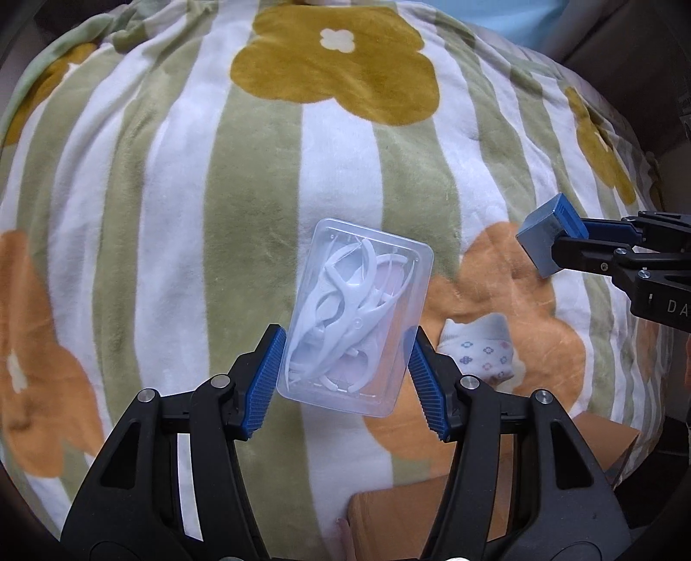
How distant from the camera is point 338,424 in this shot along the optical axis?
18.8 cm

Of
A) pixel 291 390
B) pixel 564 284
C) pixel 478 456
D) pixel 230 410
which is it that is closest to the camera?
pixel 478 456

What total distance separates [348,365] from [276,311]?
0.090 m

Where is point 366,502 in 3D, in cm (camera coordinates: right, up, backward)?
(2.1, -20.5, -17.6)

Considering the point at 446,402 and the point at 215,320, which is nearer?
the point at 446,402

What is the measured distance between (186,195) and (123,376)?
0.167m

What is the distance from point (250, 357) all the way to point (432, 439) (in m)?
0.189

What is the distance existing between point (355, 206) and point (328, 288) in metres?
0.110

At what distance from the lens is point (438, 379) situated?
3.47 inches

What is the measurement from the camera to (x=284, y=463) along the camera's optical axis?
172 millimetres

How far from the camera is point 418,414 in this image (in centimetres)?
19.4

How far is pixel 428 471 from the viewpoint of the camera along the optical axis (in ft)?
0.631

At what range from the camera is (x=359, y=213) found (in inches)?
8.34

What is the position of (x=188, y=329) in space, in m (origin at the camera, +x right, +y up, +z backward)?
(-0.120, -0.041, -0.180)

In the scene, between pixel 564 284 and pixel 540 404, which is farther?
pixel 564 284

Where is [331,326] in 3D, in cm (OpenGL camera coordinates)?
(-0.5, -2.3, -12.0)

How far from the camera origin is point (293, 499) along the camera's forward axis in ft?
0.540

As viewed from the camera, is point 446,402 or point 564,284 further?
point 564,284

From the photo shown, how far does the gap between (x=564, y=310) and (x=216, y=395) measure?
34.8cm

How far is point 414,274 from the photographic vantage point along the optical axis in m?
0.122

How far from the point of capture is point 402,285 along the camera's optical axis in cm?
12.3

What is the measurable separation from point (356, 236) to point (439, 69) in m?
0.302

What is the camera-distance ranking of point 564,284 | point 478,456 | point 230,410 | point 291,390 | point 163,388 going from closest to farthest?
point 478,456 → point 230,410 → point 291,390 → point 163,388 → point 564,284
